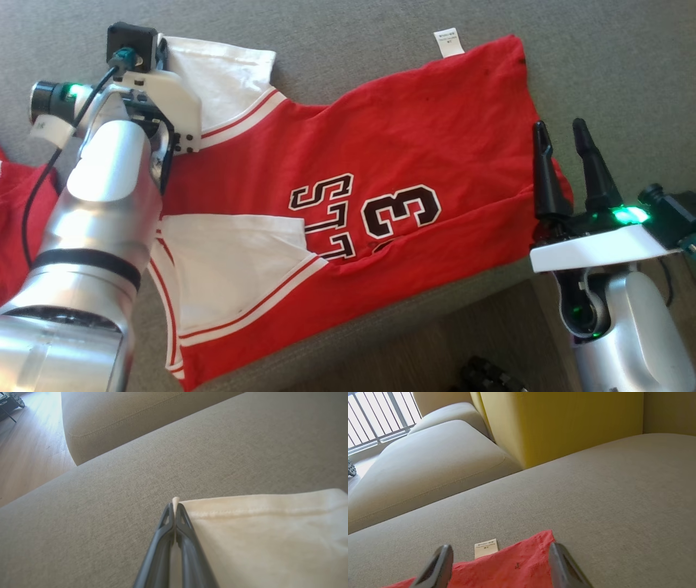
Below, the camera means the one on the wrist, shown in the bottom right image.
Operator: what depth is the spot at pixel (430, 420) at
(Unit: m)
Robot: 1.886 m
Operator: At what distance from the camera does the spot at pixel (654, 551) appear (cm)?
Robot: 21.8 cm
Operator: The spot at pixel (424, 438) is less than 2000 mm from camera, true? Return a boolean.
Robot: true
